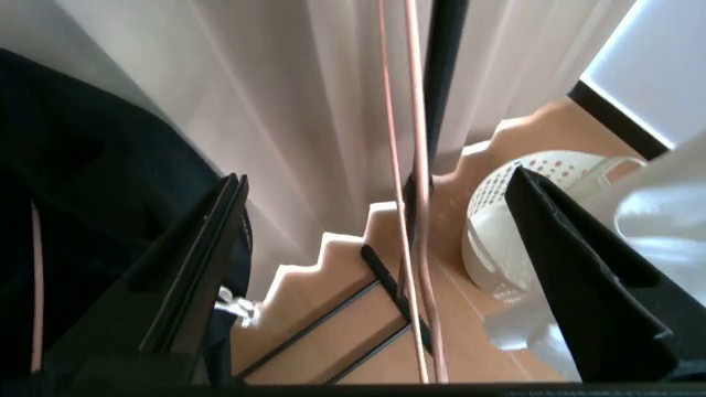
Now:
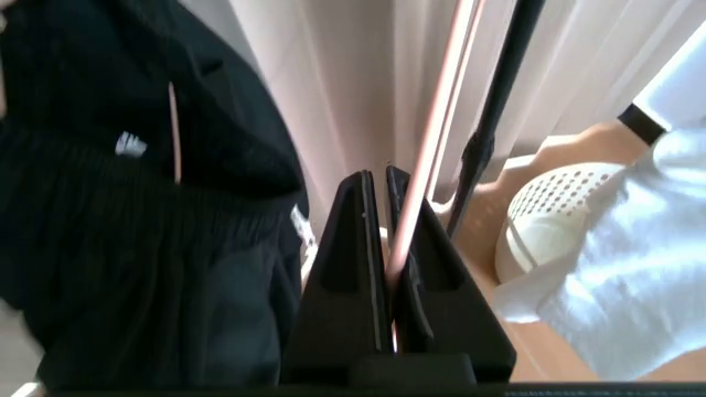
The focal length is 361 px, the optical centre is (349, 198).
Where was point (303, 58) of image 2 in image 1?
[224, 91]
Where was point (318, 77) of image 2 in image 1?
[245, 106]
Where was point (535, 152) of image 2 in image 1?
[490, 137]
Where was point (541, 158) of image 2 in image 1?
[497, 142]
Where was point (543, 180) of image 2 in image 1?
[499, 173]
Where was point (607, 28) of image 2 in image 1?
[546, 16]
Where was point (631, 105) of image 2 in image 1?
[579, 82]
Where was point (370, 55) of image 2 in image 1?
[299, 77]
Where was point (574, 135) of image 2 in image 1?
[526, 116]
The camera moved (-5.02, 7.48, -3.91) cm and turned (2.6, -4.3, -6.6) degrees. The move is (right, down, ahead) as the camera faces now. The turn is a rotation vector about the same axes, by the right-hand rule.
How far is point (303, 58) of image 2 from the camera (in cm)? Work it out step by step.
Same point in image 1: (224, 91)
Lens distortion: small
With the camera's turn undone = (224, 91) rotated by (-2.6, 4.3, 6.6) degrees = (267, 99)
Parallax in y = 99 - 58 = 41 px
Pixels from centre = 99 - 198 = -99 px
Depth = (focal length × move down - pixels from centre × move ahead) / parallax = (361 × 7.48 - (-99) × (-3.91)) / 41 = (2700.28 - 387.09) / 41 = 2313.19 / 41 = 56.4 cm
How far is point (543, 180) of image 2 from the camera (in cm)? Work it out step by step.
Same point in image 1: (499, 173)
Lens distortion: small
With the camera's turn undone = (499, 173) rotated by (-2.6, 4.3, 6.6) degrees = (533, 208)
Parallax in y = 208 - 180 = 28 px
Pixels from centre = 208 - 198 = 10 px
Depth = (focal length × move down - pixels from centre × move ahead) / parallax = (361 × 7.48 - 10 × (-3.91)) / 28 = (2700.28 - (-39.1)) / 28 = 2739.38 / 28 = 97.8 cm
